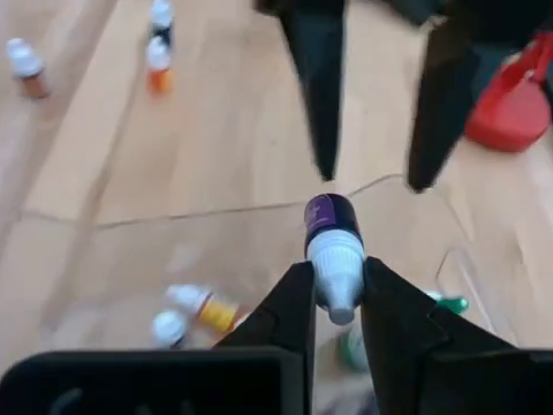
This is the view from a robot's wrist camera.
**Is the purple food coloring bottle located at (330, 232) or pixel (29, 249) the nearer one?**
The purple food coloring bottle located at (330, 232)

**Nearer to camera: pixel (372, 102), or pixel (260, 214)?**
Pixel (260, 214)

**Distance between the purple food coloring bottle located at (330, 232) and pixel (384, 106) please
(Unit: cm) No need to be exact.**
34 cm

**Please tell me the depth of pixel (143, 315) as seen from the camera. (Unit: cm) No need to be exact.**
25 cm

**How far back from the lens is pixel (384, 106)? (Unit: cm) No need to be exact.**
41 cm

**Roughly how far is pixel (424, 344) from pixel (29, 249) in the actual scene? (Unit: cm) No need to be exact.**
27 cm

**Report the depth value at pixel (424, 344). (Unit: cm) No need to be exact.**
6 cm

